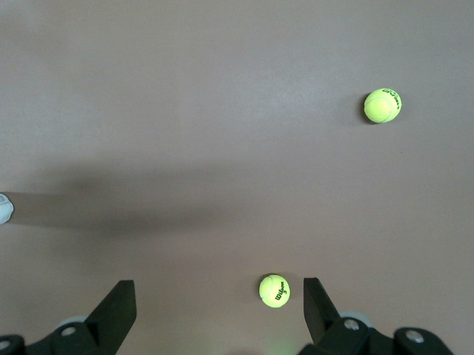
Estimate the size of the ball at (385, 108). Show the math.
Physical size: about 6.4 cm
Edges: (370, 93), (394, 117)
Size in the image = sqrt((394 - 370)^2 + (117 - 93)^2) = 34 px
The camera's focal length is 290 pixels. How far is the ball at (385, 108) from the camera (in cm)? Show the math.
Depth = focal length * physical size / size in the image = 290 * 6.4 / 34 = 54.6 cm
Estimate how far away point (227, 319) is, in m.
0.692
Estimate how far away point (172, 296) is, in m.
0.681
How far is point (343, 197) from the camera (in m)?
0.634
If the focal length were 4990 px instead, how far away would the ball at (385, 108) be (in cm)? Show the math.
Depth = focal length * physical size / size in the image = 4990 * 6.4 / 34 = 939.3 cm
